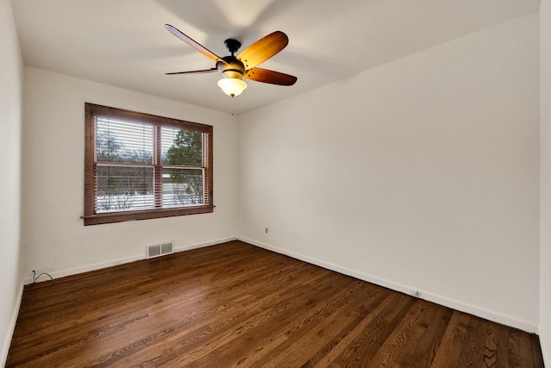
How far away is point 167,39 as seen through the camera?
2.36 m

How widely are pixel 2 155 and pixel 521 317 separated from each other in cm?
428

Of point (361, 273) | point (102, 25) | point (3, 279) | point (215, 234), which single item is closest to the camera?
point (3, 279)

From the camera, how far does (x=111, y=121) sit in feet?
11.8

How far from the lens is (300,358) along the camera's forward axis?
173cm

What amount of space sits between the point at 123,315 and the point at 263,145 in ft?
10.7

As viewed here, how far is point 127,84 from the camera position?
3463mm

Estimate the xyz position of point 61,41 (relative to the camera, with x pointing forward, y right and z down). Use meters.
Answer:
(2.41, -2.18, -1.45)

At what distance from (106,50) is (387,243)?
386cm

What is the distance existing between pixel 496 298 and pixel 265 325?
211 cm

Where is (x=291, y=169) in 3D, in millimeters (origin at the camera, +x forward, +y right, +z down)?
(4016, 270, -248)

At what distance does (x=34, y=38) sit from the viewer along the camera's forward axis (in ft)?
7.69

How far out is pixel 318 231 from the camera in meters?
3.60

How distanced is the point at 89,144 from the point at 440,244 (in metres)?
4.62

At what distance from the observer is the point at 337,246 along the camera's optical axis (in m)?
3.36

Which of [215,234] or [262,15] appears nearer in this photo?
[262,15]

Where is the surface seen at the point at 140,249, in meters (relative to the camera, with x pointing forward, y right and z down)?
(3.82, -2.18, 1.06)

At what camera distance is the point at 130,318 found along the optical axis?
2.21m

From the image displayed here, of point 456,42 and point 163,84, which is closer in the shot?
point 456,42

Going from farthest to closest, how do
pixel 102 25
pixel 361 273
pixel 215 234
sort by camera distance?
pixel 215 234, pixel 361 273, pixel 102 25

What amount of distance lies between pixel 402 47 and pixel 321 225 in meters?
2.41

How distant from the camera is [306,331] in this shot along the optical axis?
204 centimetres

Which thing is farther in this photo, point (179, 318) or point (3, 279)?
point (179, 318)
